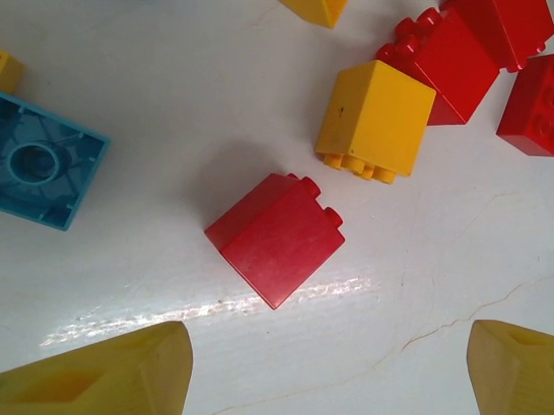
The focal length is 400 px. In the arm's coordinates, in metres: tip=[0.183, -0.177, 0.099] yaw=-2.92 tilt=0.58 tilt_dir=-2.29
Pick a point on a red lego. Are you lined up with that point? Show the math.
Red lego: pixel (276, 239)
Going straight down, the gripper lands at: (257, 276)
Error right in the picture ~ 0.007 m
Error up in the picture ~ 0.013 m
Picture right, in the arm's axes = (cos(yaw), sin(yaw)) = (cos(-2.92), sin(-2.92)) = (-0.976, -0.220)
Picture up, in the arm's axes = (-sin(yaw), cos(yaw)) = (0.220, -0.976)
Move = error right * picture right + error up * picture up = 0.007 * (-0.976, -0.220) + 0.013 * (0.220, -0.976) = (-0.004, -0.014) m
Target = tip + move = (0.183, -0.177) + (-0.004, -0.014) = (0.179, -0.191) m
Length of the move = sqrt((-0.004)**2 + (-0.014)**2) = 0.015 m
Lined up (within 0.02 m)? 0.015 < 0.02, so yes
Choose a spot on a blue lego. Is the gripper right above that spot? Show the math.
Blue lego: pixel (38, 158)
Going straight down, the gripper lands at: (257, 276)
Error right in the picture ~ -0.064 m
Error up in the picture ~ 0.044 m
Picture right, in the arm's axes = (cos(yaw), sin(yaw)) = (cos(-2.92), sin(-2.92)) = (-0.976, -0.220)
Picture up, in the arm's axes = (-sin(yaw), cos(yaw)) = (0.220, -0.976)
Move = error right * picture right + error up * picture up = -0.064 * (-0.976, -0.220) + 0.044 * (0.220, -0.976) = (0.072, -0.029) m
Target = tip + move = (0.183, -0.177) + (0.072, -0.029) = (0.255, -0.206) m
Length of the move = sqrt(0.072**2 + (-0.029)**2) = 0.078 m
Lined up (within 0.02 m)? 0.078 >= 0.02, so no
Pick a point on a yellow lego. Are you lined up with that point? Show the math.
Yellow lego: pixel (374, 119)
Going straight down, the gripper lands at: (257, 276)
Error right in the picture ~ 0.048 m
Error up in the picture ~ 0.056 m
Picture right, in the arm's axes = (cos(yaw), sin(yaw)) = (cos(-2.92), sin(-2.92)) = (-0.976, -0.220)
Picture up, in the arm's axes = (-sin(yaw), cos(yaw)) = (0.220, -0.976)
Move = error right * picture right + error up * picture up = 0.048 * (-0.976, -0.220) + 0.056 * (0.220, -0.976) = (-0.035, -0.065) m
Target = tip + move = (0.183, -0.177) + (-0.035, -0.065) = (0.148, -0.242) m
Length of the move = sqrt((-0.035)**2 + (-0.065)**2) = 0.074 m
Lined up (within 0.02 m)? 0.074 >= 0.02, so no
